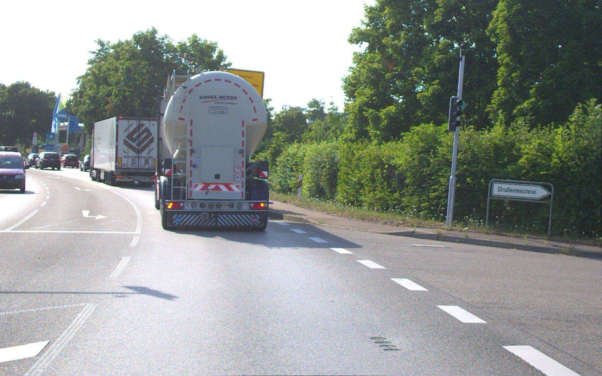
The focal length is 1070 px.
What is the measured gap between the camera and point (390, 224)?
28.2 meters

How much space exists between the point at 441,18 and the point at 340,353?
29060 millimetres

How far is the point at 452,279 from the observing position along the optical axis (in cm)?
1547

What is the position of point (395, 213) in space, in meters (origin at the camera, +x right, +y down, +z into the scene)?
(2.77, 0.84, 30.88)

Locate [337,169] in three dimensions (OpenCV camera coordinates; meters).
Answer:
(1.38, -0.53, 38.23)

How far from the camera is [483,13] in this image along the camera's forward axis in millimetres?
36054

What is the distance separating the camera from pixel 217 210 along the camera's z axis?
24.8m

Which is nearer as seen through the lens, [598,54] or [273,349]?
[273,349]

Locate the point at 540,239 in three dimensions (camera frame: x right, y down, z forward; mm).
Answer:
(5670, 1291, 25210)

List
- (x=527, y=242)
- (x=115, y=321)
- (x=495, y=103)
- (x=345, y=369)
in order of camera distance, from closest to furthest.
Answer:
(x=345, y=369) → (x=115, y=321) → (x=527, y=242) → (x=495, y=103)

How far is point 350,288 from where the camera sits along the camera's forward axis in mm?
13950

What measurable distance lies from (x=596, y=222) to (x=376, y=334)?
674 inches

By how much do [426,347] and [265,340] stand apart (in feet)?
4.67

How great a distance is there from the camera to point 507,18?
106 feet

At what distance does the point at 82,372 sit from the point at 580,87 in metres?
24.1

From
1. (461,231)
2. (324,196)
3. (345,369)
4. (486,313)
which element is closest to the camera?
(345,369)

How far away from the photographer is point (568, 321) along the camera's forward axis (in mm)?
11417

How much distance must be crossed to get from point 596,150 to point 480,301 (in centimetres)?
1456

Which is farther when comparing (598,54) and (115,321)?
(598,54)

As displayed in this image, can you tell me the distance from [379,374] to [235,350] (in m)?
1.52

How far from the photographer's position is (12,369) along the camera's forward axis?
8.03 metres

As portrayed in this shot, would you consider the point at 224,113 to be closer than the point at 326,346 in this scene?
No

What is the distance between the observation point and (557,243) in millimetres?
24262
